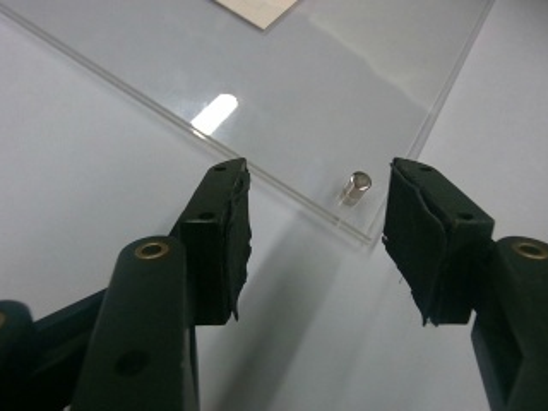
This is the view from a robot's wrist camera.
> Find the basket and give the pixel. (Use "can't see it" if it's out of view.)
can't see it
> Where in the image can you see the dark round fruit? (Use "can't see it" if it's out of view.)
can't see it
> The small metal standoff is less than 31 centimetres from camera, true? Reply YES or NO. (Use "can't see it" if it's out of view.)
YES
